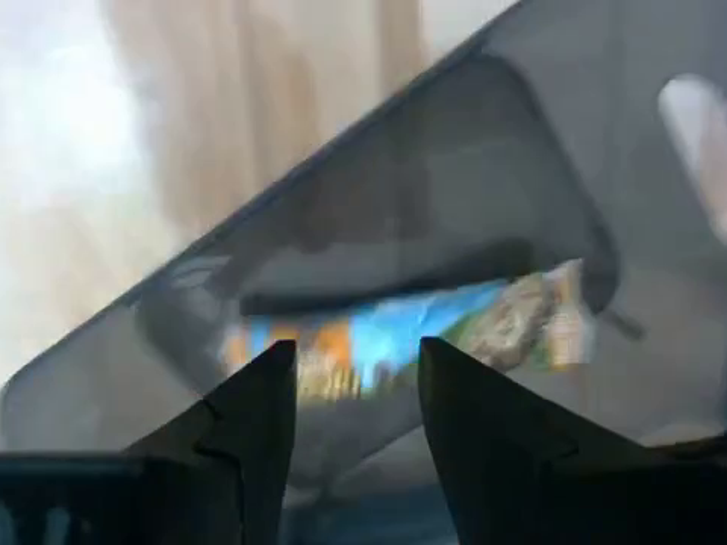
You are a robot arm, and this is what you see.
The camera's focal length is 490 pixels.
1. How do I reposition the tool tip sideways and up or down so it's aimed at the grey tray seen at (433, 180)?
Right: 3.5 centimetres / up: 2.6 centimetres
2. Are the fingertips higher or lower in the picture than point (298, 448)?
Higher
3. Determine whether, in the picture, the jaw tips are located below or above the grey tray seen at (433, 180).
Below
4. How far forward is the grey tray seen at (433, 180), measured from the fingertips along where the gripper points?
9.3 centimetres
